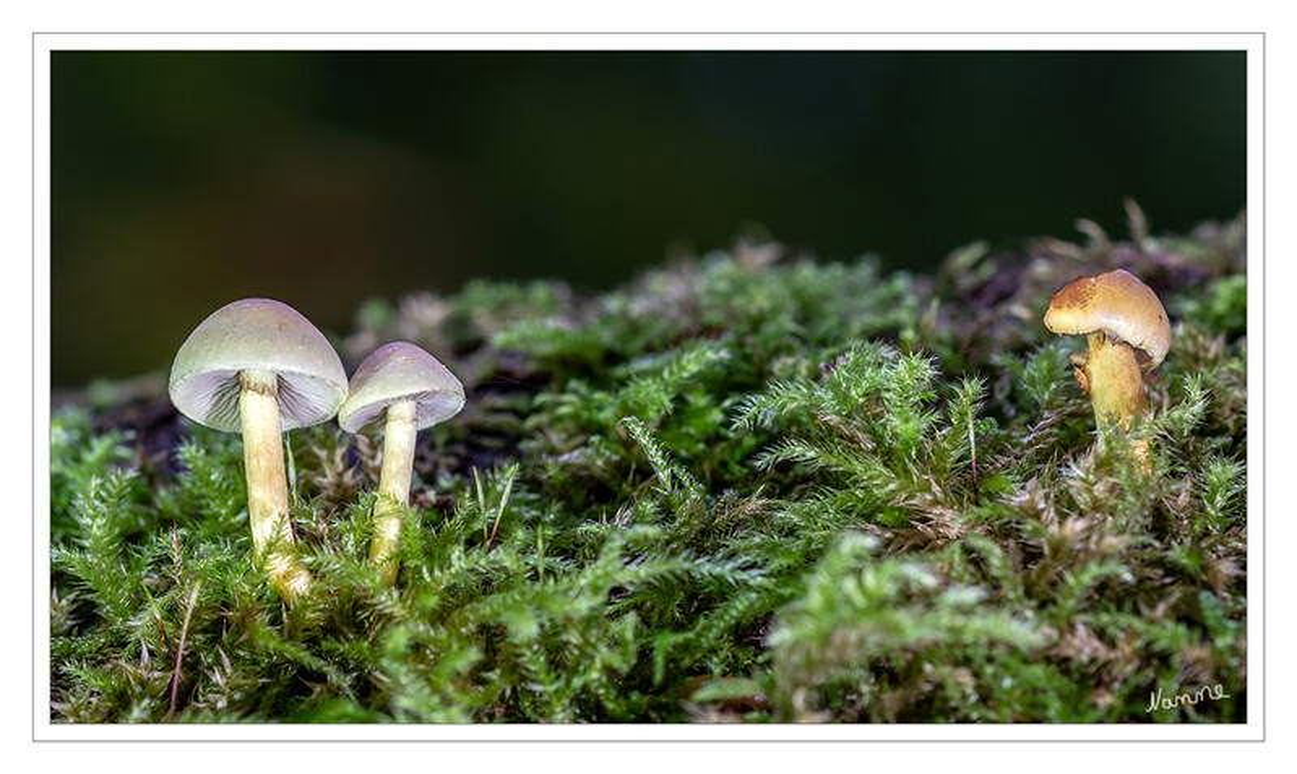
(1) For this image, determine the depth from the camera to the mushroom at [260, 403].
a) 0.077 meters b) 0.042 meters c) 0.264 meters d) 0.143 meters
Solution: d
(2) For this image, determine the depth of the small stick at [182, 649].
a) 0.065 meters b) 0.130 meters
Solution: b
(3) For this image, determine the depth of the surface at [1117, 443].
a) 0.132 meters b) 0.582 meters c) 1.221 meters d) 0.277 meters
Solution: a
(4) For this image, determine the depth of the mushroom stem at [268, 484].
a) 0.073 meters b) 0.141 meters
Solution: b
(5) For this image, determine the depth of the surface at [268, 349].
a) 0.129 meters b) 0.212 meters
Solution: a
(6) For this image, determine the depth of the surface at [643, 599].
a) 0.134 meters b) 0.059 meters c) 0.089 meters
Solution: a
